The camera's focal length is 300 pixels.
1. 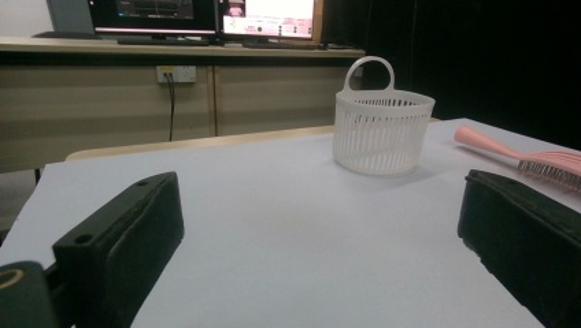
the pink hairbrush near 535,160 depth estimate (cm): 40
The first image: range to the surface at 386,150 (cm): 37
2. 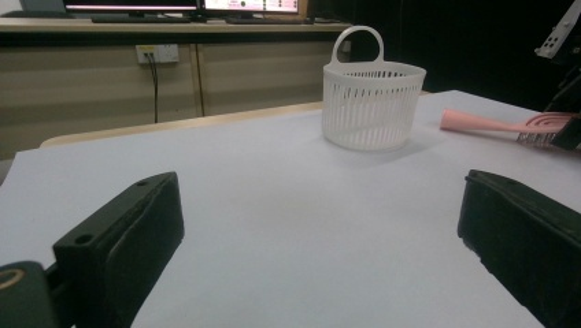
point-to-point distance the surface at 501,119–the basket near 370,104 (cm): 31
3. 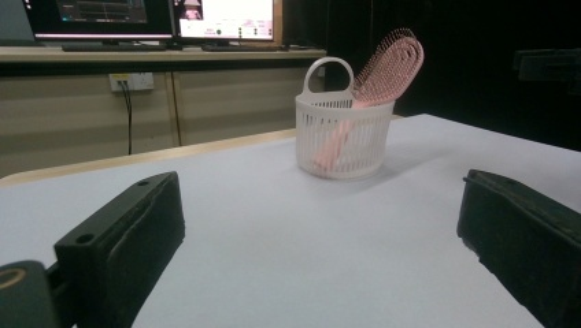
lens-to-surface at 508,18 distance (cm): 88
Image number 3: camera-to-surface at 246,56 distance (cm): 146
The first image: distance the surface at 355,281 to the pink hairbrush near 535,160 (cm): 35
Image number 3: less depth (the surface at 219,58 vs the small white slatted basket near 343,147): small white slatted basket near 343,147
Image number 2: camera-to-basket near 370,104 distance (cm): 34
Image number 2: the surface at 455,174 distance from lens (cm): 34
